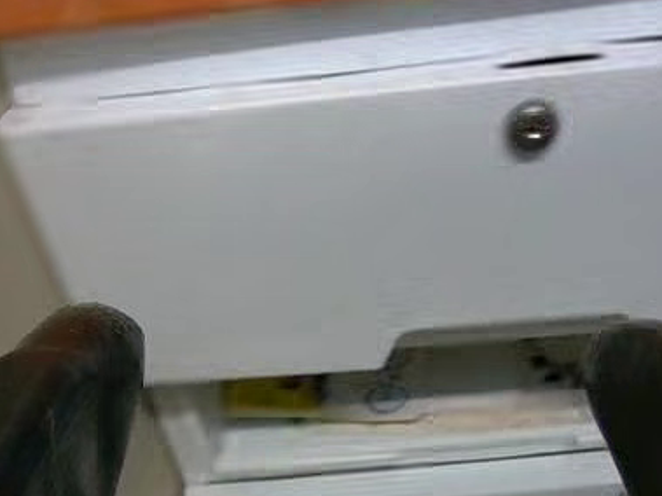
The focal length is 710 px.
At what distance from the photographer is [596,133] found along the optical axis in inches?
11.16

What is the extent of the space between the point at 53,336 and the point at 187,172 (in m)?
0.216

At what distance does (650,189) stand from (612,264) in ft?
0.128

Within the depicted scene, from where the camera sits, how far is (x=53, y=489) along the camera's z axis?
0.066m

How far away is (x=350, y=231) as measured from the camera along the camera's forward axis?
31.0 centimetres

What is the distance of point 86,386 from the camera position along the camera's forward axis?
0.076 meters

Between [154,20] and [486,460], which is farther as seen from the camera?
[486,460]

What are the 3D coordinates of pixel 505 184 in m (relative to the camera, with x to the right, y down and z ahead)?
(0.072, -0.026, 0.296)

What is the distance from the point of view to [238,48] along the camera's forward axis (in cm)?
28.3

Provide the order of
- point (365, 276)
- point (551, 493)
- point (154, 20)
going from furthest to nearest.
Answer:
1. point (551, 493)
2. point (365, 276)
3. point (154, 20)

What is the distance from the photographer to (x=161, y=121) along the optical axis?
27.7 cm

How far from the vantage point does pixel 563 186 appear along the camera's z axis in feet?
0.975

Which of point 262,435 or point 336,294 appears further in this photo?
point 262,435

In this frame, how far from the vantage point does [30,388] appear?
0.225 ft

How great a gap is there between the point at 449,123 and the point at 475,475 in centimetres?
25.0

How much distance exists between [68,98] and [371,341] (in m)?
0.174

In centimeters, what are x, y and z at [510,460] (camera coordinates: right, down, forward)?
(11.3, 13.3, 43.5)

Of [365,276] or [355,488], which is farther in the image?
[355,488]

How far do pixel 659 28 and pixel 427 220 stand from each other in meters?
0.115

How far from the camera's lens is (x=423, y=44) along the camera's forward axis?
0.928 feet

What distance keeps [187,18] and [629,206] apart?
0.644 feet

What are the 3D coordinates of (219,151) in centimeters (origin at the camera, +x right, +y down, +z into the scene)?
(-4.5, -3.8, 28.6)

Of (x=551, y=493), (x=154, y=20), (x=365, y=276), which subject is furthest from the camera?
(x=551, y=493)
